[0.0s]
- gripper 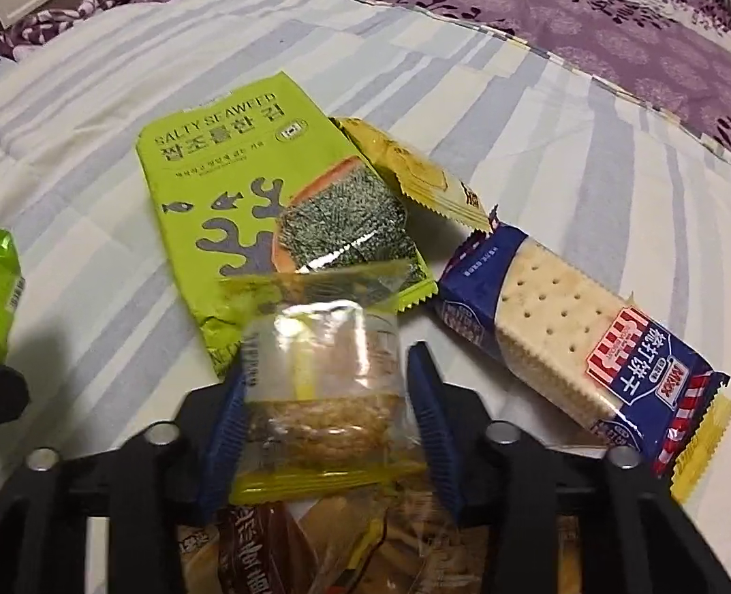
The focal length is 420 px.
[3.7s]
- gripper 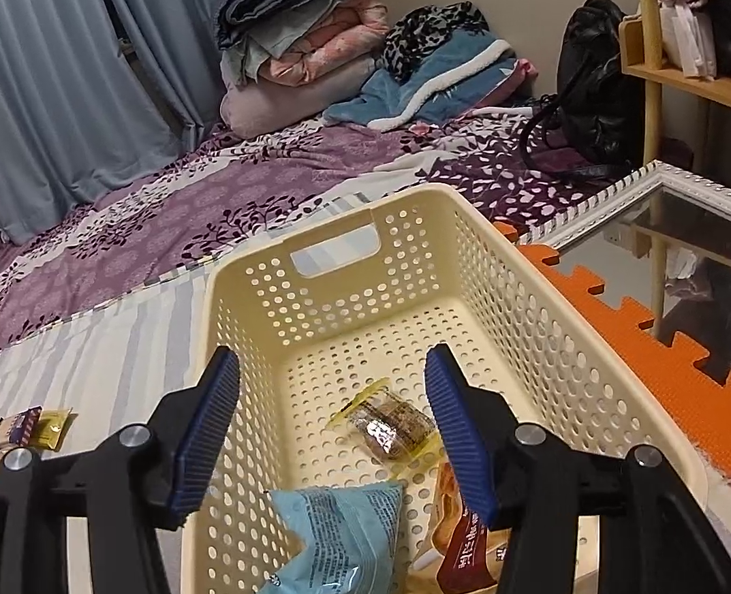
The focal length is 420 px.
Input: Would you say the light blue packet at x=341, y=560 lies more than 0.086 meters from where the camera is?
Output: Yep
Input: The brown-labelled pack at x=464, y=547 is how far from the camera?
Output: 0.168 meters
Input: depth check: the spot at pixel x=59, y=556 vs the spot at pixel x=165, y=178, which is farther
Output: The spot at pixel x=165, y=178
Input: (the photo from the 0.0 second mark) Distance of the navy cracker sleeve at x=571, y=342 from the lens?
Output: 0.128 meters
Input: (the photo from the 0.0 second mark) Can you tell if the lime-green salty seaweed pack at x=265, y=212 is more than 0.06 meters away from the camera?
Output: Yep
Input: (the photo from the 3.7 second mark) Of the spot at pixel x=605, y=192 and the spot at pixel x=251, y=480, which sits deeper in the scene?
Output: The spot at pixel x=605, y=192
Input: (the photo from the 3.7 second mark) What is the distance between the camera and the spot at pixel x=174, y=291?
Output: 0.562 meters
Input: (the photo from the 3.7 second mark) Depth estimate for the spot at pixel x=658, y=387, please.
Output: 0.234 meters
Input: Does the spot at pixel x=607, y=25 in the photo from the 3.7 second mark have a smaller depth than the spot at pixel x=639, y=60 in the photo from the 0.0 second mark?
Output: Nope
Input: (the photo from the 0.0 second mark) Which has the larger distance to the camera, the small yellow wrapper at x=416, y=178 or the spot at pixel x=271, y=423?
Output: The small yellow wrapper at x=416, y=178
